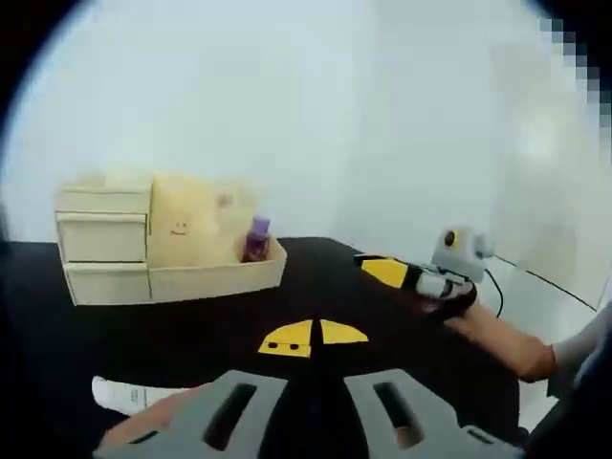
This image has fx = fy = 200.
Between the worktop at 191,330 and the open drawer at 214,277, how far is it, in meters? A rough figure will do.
0.09m

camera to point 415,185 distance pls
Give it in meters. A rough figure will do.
0.51m

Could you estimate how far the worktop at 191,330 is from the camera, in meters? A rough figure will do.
0.16m

